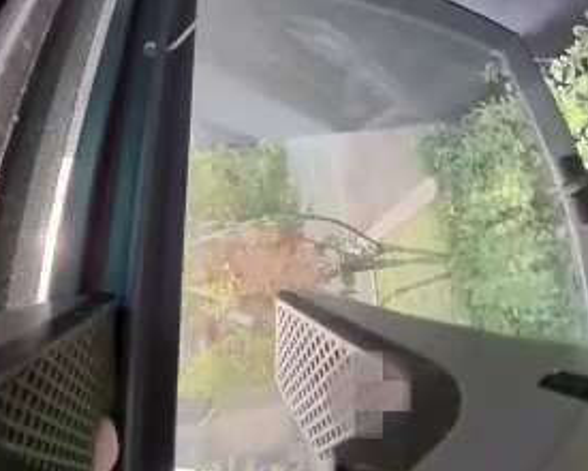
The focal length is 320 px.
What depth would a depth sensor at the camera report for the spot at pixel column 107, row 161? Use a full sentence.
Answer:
The spot at pixel column 107, row 161 appears at a camera distance of 10.0 cm.
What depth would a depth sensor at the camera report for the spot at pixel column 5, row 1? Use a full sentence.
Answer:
The spot at pixel column 5, row 1 appears at a camera distance of 12.4 cm.
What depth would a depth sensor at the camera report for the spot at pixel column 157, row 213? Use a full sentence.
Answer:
The spot at pixel column 157, row 213 appears at a camera distance of 9.9 cm.
